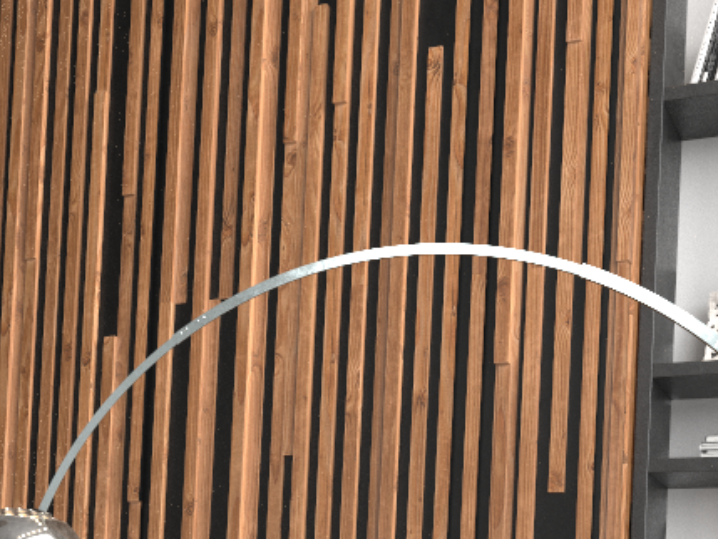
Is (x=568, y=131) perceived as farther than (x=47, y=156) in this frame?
No

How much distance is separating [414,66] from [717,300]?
3.83 feet

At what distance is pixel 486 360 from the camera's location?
452 centimetres

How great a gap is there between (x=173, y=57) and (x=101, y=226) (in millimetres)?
595

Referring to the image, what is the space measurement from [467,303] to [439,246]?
1.29 m

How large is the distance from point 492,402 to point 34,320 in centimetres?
168

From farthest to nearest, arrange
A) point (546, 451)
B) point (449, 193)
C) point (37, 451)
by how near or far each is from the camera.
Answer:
point (37, 451), point (449, 193), point (546, 451)

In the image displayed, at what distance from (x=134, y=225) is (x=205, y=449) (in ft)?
2.74

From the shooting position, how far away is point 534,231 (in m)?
4.55

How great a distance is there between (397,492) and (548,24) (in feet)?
4.68

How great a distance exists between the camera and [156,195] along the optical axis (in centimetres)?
509

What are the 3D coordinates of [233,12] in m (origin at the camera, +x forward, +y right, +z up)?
(5.16, -0.42, 0.82)

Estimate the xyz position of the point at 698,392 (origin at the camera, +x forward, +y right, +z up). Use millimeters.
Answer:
(4666, 1027, -381)

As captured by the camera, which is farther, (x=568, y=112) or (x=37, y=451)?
(x=37, y=451)

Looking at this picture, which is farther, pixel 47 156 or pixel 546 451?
pixel 47 156

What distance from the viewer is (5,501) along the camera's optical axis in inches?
197

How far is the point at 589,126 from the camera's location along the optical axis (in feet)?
15.1

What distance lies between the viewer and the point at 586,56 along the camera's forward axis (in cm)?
467

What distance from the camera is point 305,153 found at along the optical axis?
4922mm

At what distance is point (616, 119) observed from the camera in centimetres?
458

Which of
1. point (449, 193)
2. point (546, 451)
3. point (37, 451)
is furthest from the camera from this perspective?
point (37, 451)

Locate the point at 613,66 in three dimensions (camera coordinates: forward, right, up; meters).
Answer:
(4.64, 0.72, 0.55)

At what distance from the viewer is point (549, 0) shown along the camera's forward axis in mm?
4735
